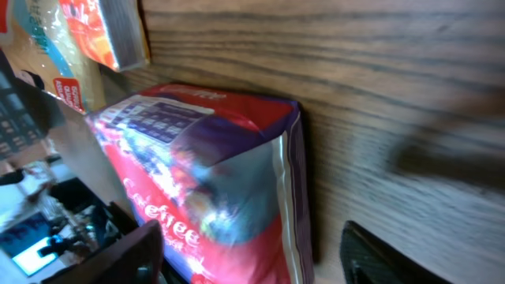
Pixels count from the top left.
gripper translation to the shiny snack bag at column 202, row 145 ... left: 1.7 cm / up: 3.2 cm / forward: 1.0 cm
